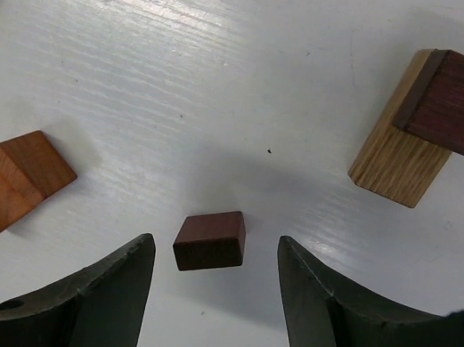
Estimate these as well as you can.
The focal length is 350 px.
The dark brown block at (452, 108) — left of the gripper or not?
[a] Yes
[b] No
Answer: b
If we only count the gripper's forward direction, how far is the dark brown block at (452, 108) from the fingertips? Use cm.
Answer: 2.2 cm
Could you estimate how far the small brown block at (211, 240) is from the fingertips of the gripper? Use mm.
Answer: 4 mm
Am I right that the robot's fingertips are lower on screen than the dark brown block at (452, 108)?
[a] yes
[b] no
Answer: a
